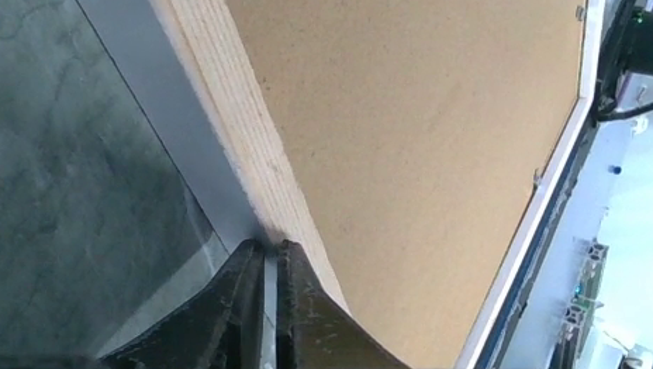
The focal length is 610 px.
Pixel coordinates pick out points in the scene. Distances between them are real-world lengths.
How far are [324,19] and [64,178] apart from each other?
76mm

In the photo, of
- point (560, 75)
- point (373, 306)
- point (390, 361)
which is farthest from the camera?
point (560, 75)

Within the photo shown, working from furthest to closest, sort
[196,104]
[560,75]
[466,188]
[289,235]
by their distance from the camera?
[560,75]
[466,188]
[289,235]
[196,104]

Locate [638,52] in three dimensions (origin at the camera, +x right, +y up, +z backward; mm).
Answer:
(311, 132, -619)

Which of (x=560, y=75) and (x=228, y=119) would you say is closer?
(x=228, y=119)

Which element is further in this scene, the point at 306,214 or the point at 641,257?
the point at 641,257

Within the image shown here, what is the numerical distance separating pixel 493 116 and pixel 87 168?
0.226 meters

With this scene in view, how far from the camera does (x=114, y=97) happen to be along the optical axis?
4.60 inches

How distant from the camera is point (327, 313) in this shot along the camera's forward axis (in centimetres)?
9.6

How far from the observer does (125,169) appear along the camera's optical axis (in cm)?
12.4

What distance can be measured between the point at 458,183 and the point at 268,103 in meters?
0.157

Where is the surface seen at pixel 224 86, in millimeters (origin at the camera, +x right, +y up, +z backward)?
(-19, 18, -113)

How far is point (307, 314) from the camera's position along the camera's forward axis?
95mm

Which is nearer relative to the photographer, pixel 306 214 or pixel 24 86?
pixel 24 86

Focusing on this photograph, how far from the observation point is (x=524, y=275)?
21.10 inches

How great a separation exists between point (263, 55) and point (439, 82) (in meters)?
0.108

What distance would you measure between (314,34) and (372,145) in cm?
5.3

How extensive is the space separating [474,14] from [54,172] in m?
0.185

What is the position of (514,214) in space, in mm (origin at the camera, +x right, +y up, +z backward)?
(121, -19, -400)

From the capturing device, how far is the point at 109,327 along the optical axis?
132 mm

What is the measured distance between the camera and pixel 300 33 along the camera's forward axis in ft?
0.480

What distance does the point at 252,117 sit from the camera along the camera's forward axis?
0.404ft

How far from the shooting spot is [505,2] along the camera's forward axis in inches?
10.74
